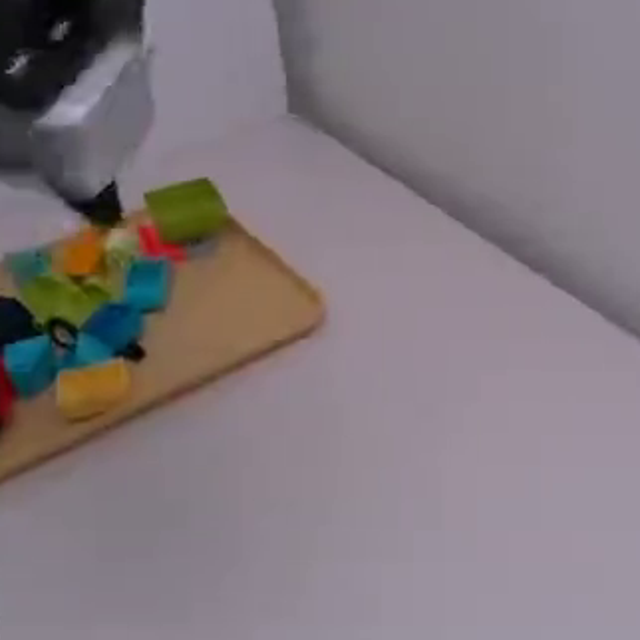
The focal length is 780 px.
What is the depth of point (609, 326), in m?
0.594
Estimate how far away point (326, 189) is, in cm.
80.6
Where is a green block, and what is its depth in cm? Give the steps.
Pixel: (187, 211)
Opposite edges: (151, 221), (226, 202)
Span in pixels = √((226 − 151)² + (221 − 202)²) = 77 px
Real span ≈ 7.0 cm
Distance from the camera = focal length × real span / span in pixels = 780 × 7.0 / 77 = 70.9 cm
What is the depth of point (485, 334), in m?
0.597
